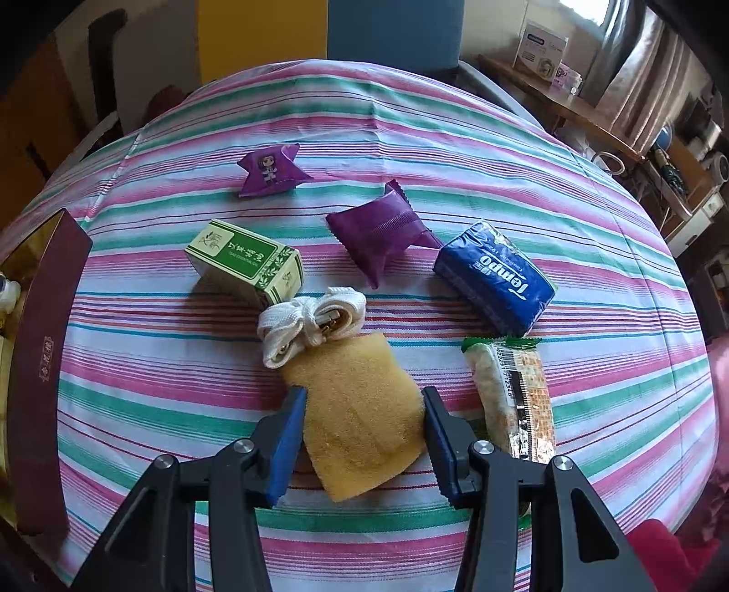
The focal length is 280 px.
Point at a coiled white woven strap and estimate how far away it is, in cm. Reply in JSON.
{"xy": [309, 324], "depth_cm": 11.8}
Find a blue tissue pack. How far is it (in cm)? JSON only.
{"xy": [493, 276], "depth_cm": 15.0}
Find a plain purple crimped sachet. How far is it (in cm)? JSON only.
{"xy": [381, 231], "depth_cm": 15.6}
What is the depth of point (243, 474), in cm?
6.2
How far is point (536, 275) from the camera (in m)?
0.15
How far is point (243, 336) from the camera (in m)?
0.15
